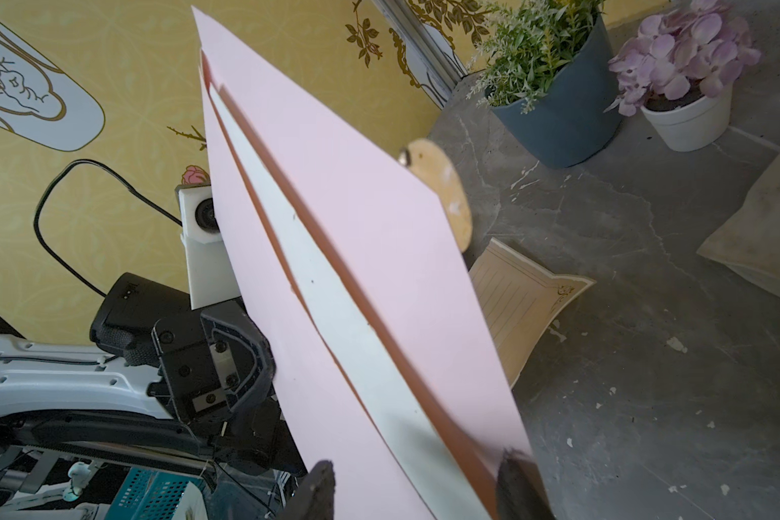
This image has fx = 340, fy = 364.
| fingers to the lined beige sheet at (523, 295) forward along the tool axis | 28.6 cm |
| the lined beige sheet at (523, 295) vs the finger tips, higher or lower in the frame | higher |
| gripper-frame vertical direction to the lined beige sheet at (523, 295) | down |
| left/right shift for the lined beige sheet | right: 13.1 cm |
